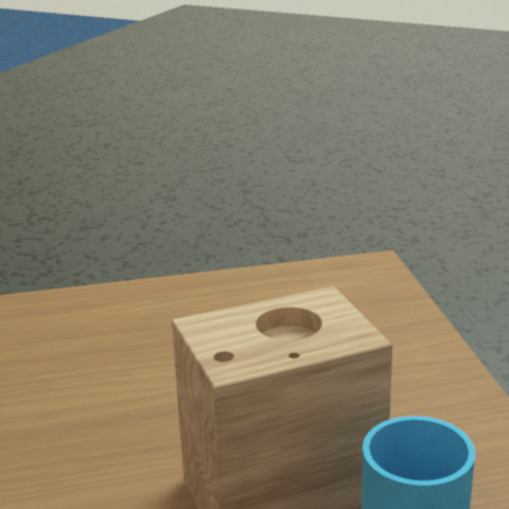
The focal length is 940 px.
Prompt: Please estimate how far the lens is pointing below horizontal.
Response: 25°

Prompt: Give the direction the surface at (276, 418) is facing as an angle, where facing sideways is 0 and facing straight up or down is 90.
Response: 0°

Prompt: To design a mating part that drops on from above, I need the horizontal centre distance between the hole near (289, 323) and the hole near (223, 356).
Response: 3.3 cm

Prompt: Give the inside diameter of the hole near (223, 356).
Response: 0.7 cm

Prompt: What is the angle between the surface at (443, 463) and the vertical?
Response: 0°

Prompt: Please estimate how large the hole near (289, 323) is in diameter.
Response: 2.5 cm

